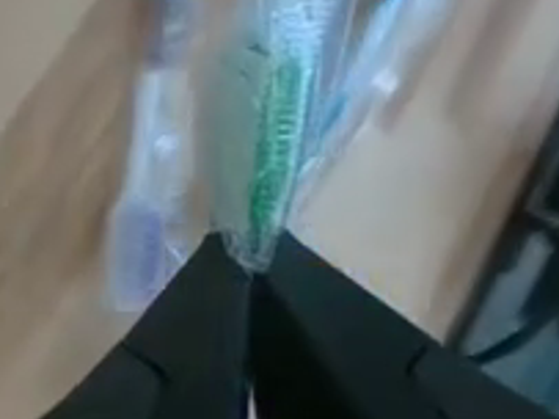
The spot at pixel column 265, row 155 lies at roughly 0.10 metres from the camera.
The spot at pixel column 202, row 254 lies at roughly 0.10 metres from the camera.
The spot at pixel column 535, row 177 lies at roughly 0.41 metres from the camera.
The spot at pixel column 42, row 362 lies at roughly 0.24 metres from the camera.
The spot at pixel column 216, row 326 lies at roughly 0.08 metres from the camera.
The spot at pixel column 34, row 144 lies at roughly 0.23 metres from the camera.
